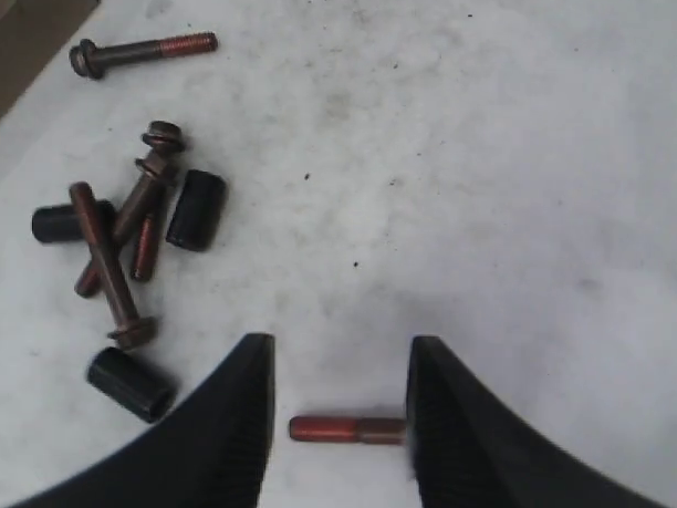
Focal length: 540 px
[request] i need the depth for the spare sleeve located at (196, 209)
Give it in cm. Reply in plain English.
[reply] Seen from the camera, the spare sleeve located at (196, 209) lies at a depth of 23.9 cm.
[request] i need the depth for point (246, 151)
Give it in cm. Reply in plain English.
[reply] Seen from the camera, point (246, 151) lies at a depth of 25.8 cm.
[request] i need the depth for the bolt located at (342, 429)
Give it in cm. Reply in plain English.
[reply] Seen from the camera, the bolt located at (342, 429) lies at a depth of 20.9 cm.
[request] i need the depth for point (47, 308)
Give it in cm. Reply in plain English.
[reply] Seen from the camera, point (47, 308) lies at a depth of 25.6 cm.
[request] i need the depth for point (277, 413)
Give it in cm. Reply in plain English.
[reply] Seen from the camera, point (277, 413) lies at a depth of 22.4 cm.
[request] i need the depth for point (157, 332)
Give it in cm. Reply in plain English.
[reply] Seen from the camera, point (157, 332) lies at a depth of 24.3 cm.
